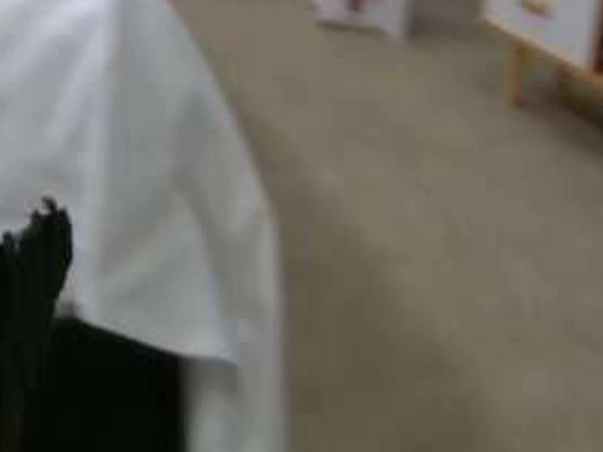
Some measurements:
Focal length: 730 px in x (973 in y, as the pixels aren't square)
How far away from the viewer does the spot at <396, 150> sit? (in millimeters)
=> 1852 millimeters.
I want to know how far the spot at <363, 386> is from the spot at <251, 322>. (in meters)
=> Looks like 0.54 meters.
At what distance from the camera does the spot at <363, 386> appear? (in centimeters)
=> The spot at <363, 386> sits about 111 centimeters away.
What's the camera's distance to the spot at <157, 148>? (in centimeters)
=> Roughly 53 centimeters.
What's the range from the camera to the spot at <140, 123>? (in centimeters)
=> About 51 centimeters.
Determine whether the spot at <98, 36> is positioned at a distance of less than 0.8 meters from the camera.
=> yep
